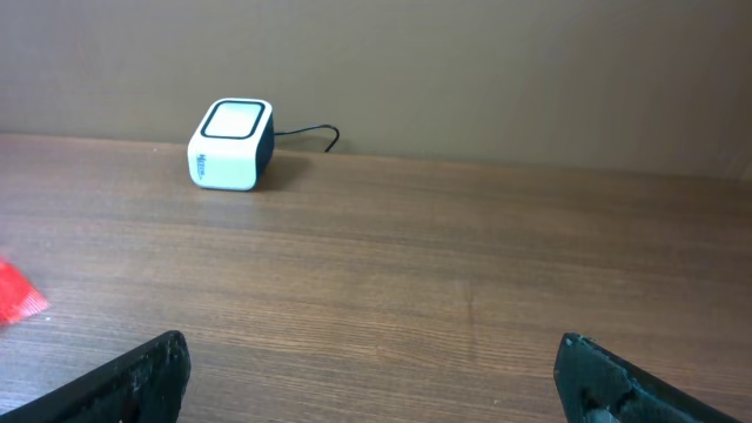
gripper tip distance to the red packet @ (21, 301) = 374 millimeters
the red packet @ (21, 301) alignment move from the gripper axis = left by 297 millimeters, then down by 131 millimeters
